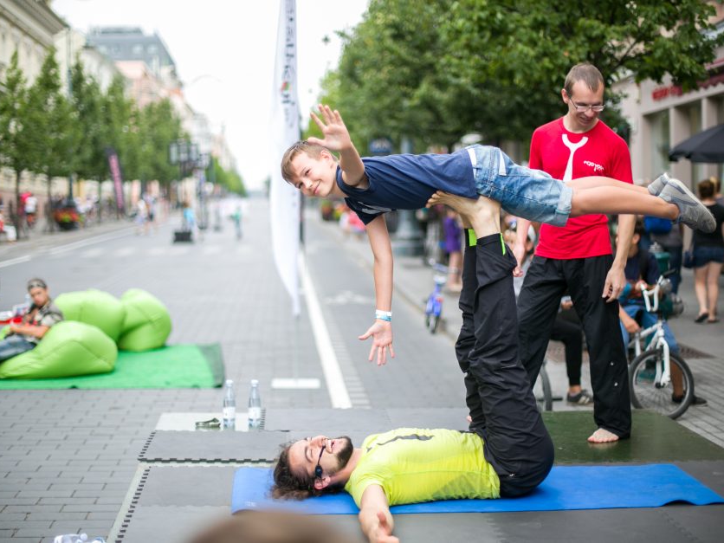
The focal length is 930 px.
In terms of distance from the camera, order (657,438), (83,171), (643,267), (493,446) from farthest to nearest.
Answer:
(83,171) → (643,267) → (657,438) → (493,446)

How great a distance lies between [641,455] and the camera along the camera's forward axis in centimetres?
523

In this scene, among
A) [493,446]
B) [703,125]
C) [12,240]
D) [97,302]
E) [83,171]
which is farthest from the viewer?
[83,171]

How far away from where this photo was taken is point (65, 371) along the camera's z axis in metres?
9.48

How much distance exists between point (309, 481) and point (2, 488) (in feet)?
7.99

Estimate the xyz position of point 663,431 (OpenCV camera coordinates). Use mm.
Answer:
(1878, 997, 5775)

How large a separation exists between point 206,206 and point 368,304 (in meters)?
39.6

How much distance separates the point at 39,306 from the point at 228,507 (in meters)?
6.34

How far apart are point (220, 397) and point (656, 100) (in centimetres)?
1817

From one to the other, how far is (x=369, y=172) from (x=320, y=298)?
14.4m

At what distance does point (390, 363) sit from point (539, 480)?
22.8 ft

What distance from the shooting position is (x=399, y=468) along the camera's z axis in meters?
4.34

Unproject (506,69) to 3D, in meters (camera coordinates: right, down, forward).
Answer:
(2.04, -2.85, 13.13)

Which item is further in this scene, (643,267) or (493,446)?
(643,267)

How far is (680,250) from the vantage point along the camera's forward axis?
1448 cm

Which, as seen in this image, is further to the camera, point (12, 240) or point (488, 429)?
point (12, 240)

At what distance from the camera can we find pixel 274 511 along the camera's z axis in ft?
5.22

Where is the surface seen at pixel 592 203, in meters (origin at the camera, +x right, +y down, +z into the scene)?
(1.14, -0.33, 4.58)

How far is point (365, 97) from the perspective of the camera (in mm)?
29172

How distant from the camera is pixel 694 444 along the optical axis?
5.43 meters

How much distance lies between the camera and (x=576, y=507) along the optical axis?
432 cm

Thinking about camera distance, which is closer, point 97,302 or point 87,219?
point 97,302

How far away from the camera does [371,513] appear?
155 inches
